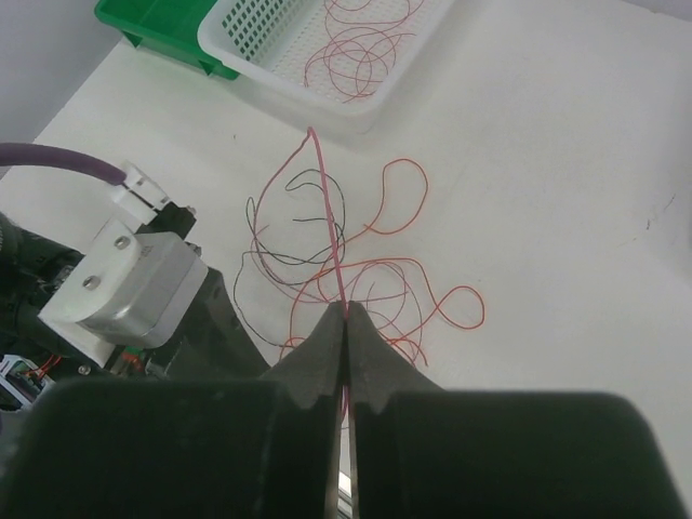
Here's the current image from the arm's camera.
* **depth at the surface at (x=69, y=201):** 608 millimetres
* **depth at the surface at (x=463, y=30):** 592 millimetres
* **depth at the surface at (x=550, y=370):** 447 millimetres
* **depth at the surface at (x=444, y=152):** 540 millimetres
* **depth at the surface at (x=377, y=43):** 597 millimetres
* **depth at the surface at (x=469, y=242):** 500 millimetres
